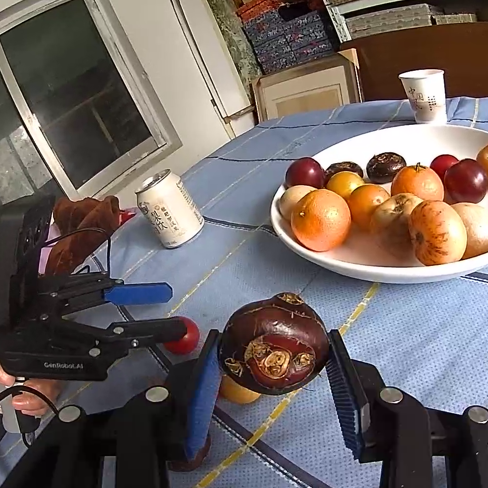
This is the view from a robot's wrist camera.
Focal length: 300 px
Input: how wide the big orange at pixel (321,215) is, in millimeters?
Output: around 45 mm
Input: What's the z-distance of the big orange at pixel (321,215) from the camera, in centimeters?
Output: around 21.3 cm
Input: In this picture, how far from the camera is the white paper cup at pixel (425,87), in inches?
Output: around 13.7 in
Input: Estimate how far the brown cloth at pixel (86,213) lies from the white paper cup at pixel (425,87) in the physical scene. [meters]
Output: around 0.930 m
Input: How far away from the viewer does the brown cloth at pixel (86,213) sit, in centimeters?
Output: around 80.1 cm
